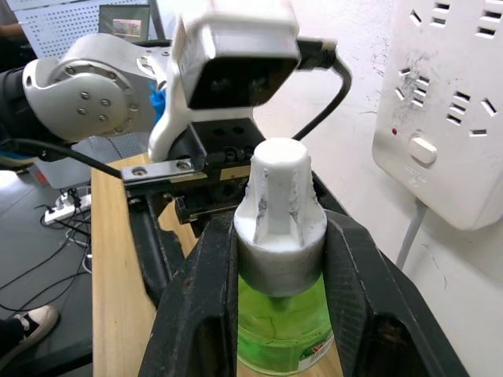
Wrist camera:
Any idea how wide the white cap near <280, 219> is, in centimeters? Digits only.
2.5
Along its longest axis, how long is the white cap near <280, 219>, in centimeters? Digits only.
4.4
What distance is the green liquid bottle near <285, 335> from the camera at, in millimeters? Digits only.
102
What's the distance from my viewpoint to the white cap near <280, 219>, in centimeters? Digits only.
7.9
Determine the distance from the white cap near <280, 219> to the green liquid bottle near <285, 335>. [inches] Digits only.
1.8
